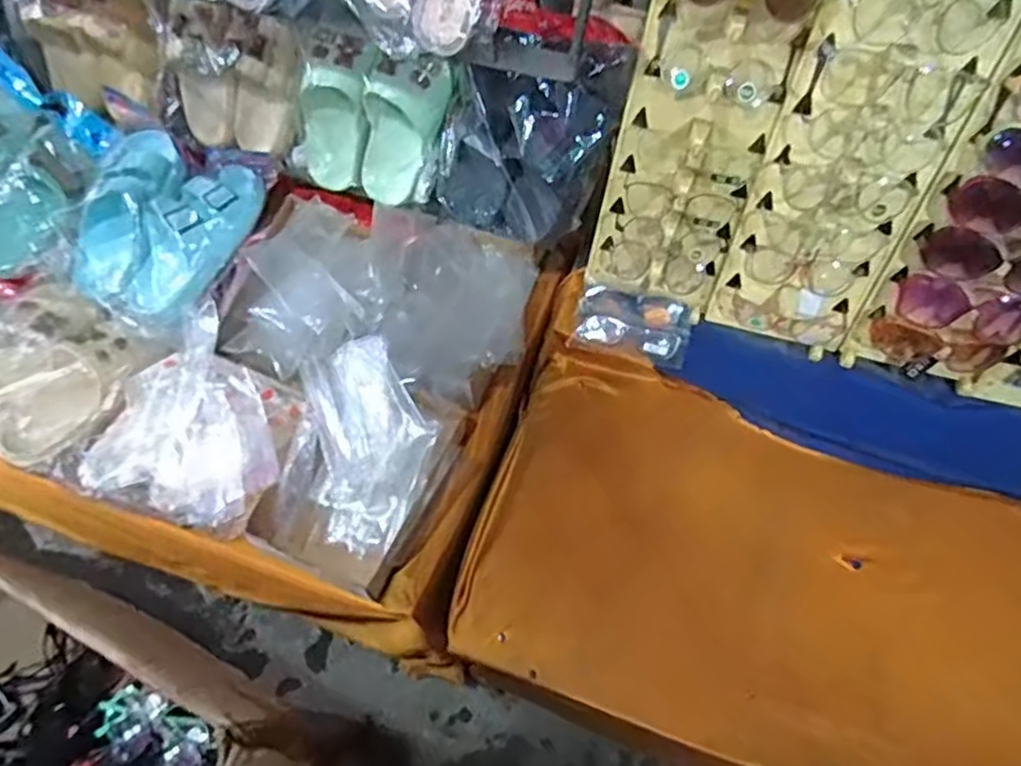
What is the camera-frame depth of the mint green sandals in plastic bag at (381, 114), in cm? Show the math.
Edge pixels: (362, 37), (324, 190)
Physical size parallel to the image plane ≈ 20.2 cm
Size in the image = √((362 - 324)² + (190 - 37)²) = 158 px
Focal length ≈ 660 px
Distance from the camera = focal length · physical size / size in the image = 660 · 20.2 / 158 = 84.4 cm
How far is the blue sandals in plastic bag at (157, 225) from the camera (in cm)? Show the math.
Edge pixels: (165, 131), (92, 299)
Physical size parallel to the image plane ≈ 24.5 cm
Size in the image = √((165 - 92)² + (299 - 131)²) = 183 px
Distance from the camera = focal length · physical size / size in the image = 660 · 24.5 / 183 = 88.4 cm
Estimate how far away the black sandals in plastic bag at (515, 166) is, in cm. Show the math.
Edge pixels: (544, 80), (505, 236)
Physical size parallel to the image plane ≈ 19.3 cm
Size in the image = √((544 - 505)² + (236 - 80)²) = 161 px
Distance from the camera = focal length · physical size / size in the image = 660 · 19.3 / 161 = 79.1 cm
